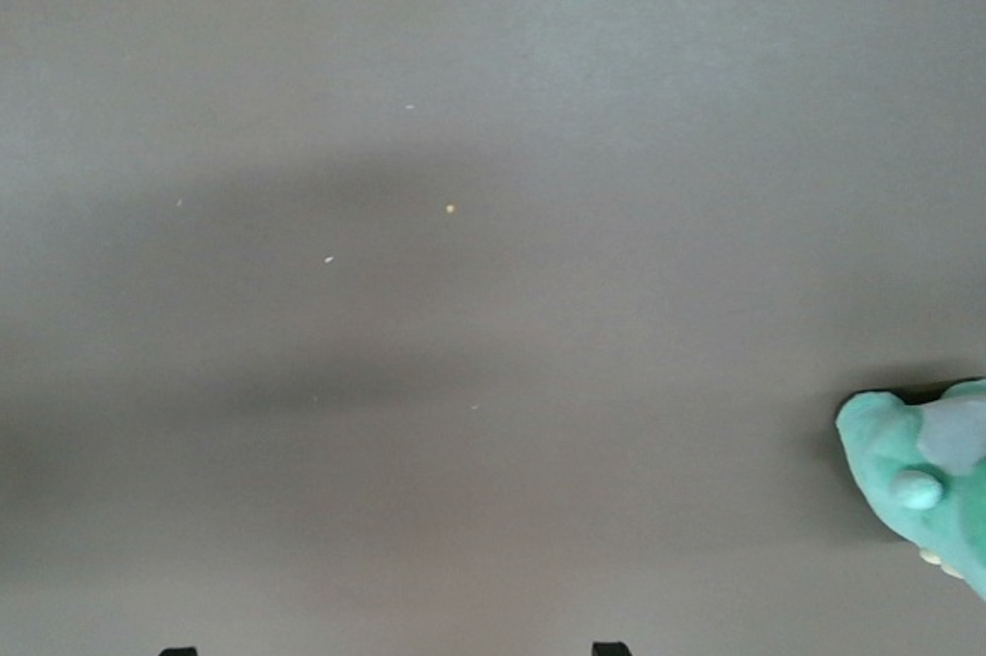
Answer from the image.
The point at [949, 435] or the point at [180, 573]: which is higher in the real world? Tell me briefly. The point at [949, 435] is higher.
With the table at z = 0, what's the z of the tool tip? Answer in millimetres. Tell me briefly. The drop is 294 mm.
